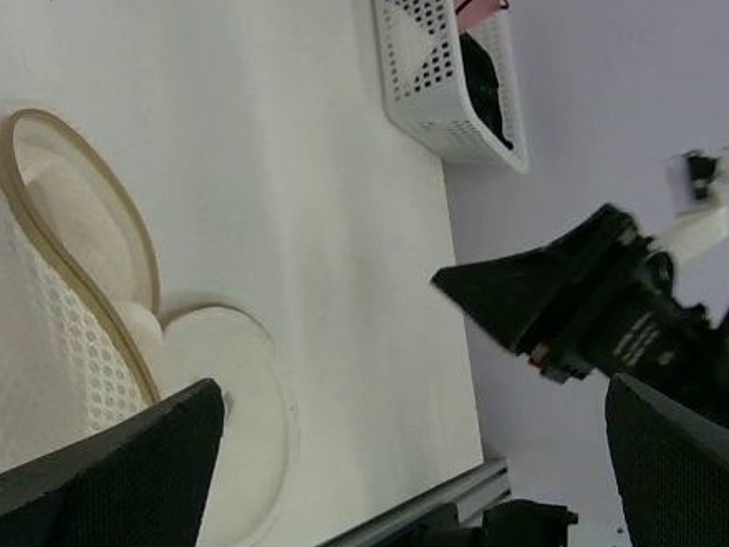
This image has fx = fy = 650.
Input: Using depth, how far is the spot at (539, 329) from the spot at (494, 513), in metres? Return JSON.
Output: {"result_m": 0.250}
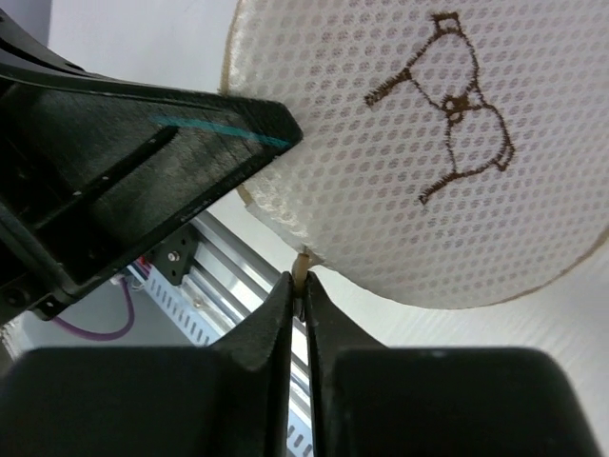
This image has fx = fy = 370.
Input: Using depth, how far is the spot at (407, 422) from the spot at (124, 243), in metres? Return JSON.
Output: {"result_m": 0.107}
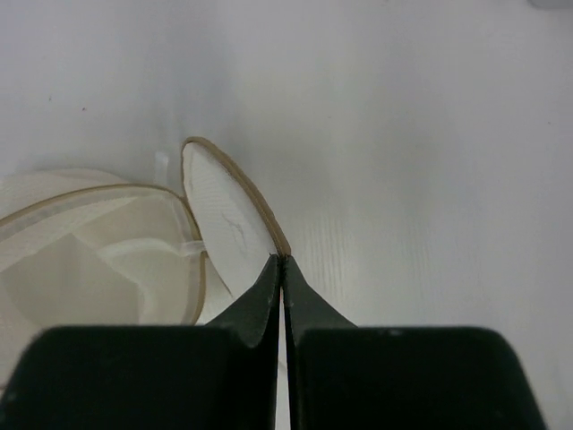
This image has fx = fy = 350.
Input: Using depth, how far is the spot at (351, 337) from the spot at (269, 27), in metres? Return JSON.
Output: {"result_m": 0.318}
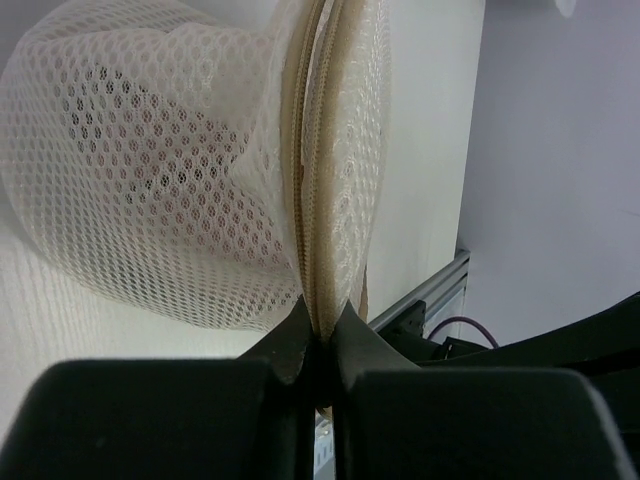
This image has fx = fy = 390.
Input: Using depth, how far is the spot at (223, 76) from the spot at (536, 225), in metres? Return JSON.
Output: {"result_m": 0.623}
